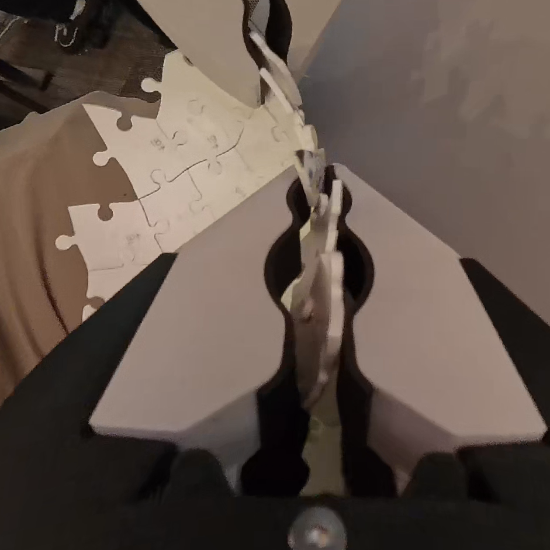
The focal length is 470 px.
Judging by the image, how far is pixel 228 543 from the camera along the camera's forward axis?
0.177 ft

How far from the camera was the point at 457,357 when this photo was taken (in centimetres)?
7.4

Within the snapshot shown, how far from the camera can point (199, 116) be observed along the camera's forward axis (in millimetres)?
174

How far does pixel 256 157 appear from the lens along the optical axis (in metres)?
0.173

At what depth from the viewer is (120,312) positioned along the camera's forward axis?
0.086 metres

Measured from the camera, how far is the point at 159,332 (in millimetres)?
82
